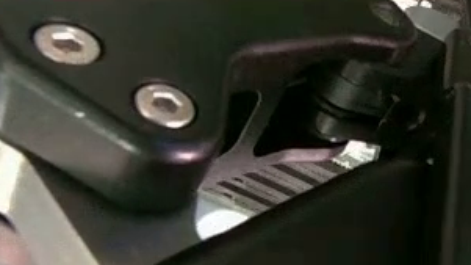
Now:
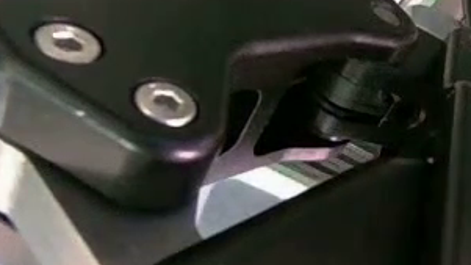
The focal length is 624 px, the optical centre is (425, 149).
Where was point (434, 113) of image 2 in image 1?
on the gripper
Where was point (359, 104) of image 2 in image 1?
moved
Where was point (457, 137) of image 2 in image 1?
on the gripper
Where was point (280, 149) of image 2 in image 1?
on the gripper
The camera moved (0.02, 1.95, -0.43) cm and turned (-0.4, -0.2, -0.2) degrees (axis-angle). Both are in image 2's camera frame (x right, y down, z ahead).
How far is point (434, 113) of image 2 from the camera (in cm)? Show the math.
In image 1: it moves with the camera, so can't triangulate
Estimated depth ≈ 10.9 cm
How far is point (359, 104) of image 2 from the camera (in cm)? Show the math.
In image 1: it moved, so can't triangulate
Estimated depth ≈ 11.7 cm
